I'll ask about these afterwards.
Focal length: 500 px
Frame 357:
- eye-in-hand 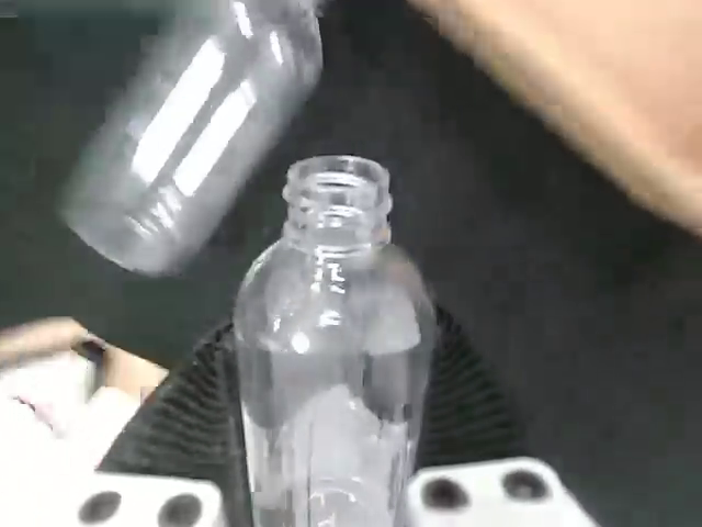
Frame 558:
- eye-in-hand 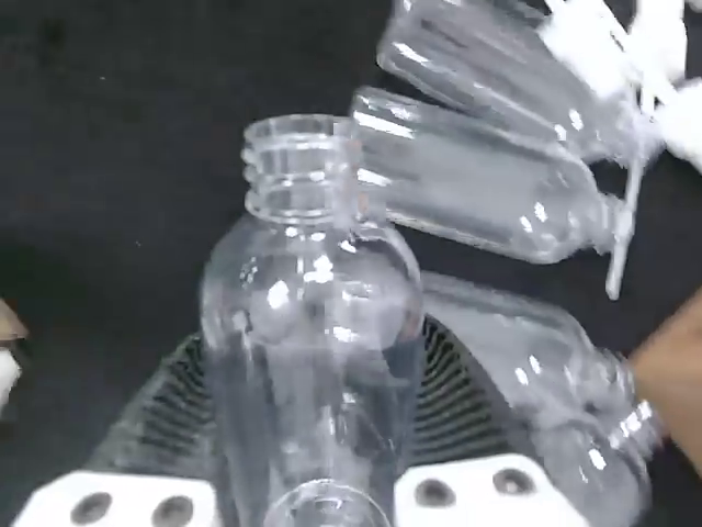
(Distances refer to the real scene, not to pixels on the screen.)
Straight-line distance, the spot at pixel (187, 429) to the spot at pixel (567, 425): 14.4 centimetres.
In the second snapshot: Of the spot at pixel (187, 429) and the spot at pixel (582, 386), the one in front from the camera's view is the spot at pixel (187, 429).
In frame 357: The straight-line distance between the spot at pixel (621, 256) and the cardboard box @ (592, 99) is 10.0 centimetres.
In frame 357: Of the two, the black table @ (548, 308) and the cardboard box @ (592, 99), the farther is the black table.
